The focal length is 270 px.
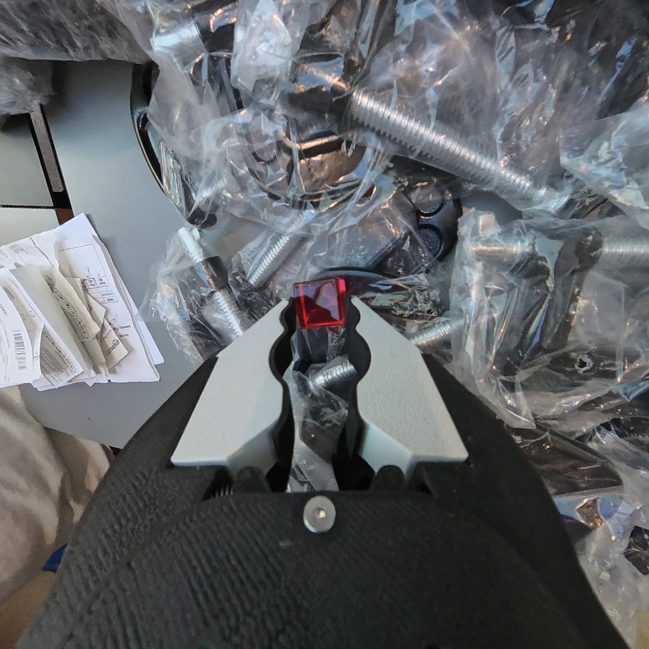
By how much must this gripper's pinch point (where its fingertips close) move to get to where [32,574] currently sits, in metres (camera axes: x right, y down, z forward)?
(-0.394, 0.351, 0.216)

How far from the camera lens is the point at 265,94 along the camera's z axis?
0.346ft

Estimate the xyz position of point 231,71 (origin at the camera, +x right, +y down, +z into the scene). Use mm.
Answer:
(-35, -96, 103)

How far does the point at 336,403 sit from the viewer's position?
15.4 centimetres

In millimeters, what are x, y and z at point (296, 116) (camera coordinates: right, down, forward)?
(-12, -86, 112)

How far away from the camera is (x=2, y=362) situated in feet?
0.863

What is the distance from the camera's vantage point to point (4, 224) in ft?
0.839

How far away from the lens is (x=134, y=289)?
0.791 feet

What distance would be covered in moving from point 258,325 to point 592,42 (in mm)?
156

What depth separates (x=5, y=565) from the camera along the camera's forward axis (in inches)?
12.81

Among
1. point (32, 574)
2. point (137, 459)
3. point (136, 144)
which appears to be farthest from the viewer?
point (32, 574)

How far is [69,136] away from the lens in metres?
0.205

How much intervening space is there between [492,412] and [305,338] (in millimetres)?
110

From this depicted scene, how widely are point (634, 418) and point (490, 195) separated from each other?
0.433ft

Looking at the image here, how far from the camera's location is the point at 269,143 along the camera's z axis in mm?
118

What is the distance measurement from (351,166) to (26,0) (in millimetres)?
126

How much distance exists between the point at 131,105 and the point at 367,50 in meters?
0.144

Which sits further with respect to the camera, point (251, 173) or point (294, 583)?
point (251, 173)

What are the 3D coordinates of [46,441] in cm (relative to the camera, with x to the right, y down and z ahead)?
(-37.1, 15.7, 36.3)

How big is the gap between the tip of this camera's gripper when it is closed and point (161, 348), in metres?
0.187

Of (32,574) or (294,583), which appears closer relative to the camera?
(294,583)

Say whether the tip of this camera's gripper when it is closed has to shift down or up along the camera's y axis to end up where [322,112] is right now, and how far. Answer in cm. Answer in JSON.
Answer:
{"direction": "up", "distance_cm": 7.1}

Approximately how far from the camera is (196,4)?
101 millimetres

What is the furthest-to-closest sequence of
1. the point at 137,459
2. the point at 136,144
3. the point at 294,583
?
the point at 136,144
the point at 137,459
the point at 294,583

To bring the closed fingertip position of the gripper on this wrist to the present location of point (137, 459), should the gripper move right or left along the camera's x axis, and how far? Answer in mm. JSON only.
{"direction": "left", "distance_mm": 42}

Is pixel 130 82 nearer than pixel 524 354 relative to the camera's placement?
No

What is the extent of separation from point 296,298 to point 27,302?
0.277 meters
